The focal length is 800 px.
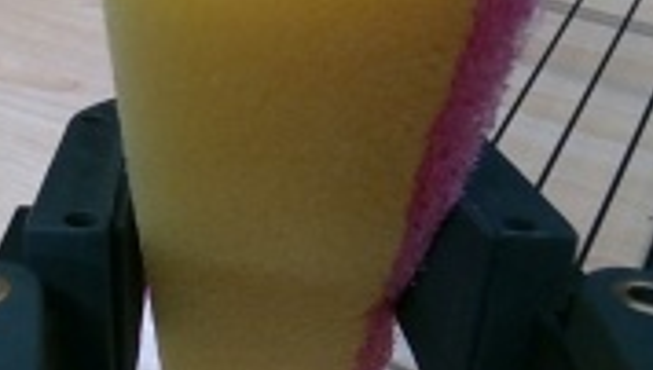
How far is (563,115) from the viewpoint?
1.016 ft

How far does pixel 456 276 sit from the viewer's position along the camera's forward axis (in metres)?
0.079

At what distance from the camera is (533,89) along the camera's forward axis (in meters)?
0.319

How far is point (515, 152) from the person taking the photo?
11.72 inches

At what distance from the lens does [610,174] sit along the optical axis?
0.290 m

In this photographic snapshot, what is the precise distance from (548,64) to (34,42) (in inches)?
8.59

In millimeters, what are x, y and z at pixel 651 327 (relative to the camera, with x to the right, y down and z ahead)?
(25, 11, 69)

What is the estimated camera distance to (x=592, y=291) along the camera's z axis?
0.072 m

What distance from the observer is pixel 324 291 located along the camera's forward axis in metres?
0.077

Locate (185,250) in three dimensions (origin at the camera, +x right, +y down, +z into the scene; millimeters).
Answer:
(-13, 6, 69)

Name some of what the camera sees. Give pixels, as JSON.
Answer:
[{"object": "sponge", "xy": [324, 45]}]

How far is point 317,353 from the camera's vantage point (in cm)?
8.8

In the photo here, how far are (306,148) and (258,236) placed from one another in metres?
0.012

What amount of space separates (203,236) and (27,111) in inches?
10.68
